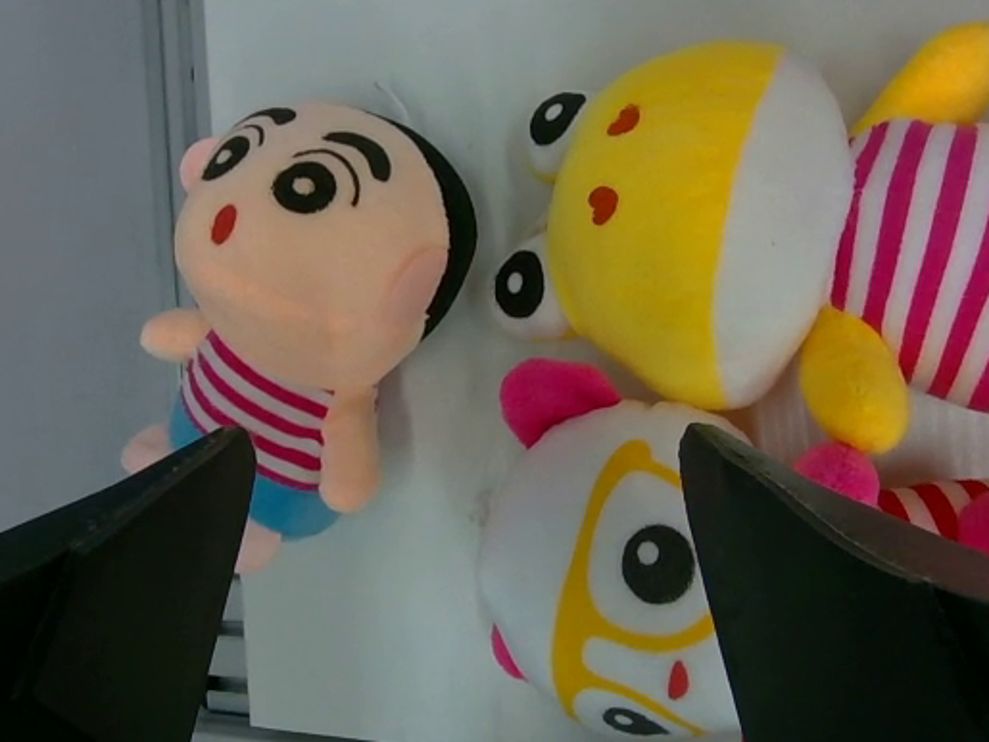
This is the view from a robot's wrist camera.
After swapping the yellow animal near (738, 233) with the peach doll near (315, 300), is the peach doll near (315, 300) on the left or right side of the yellow animal near (738, 233), as seen by the camera?
A: left
B: right
B: right
For an arm entering from the right edge of the camera's view, which of the peach doll near (315, 300) or the pink white-faced toy near (642, 560) is first in line?
A: the peach doll
B: the pink white-faced toy
B: the pink white-faced toy
For the yellow animal near (738, 233) to be deleted by the crop, which half of the frame should be trimmed off, right or left?
A: right
B: left
A: right
If the photo were read like a map with north at the top, which of the yellow animal near (738, 233) or the pink white-faced toy near (642, 560) would be further north?
A: the yellow animal
B: the pink white-faced toy
A: the yellow animal
